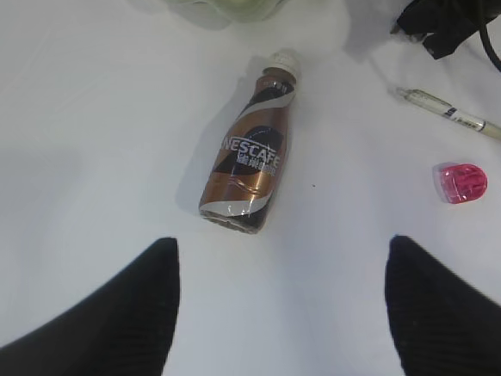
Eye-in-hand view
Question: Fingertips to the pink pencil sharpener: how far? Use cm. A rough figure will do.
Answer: About 35 centimetres straight-line.

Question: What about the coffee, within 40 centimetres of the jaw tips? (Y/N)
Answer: Y

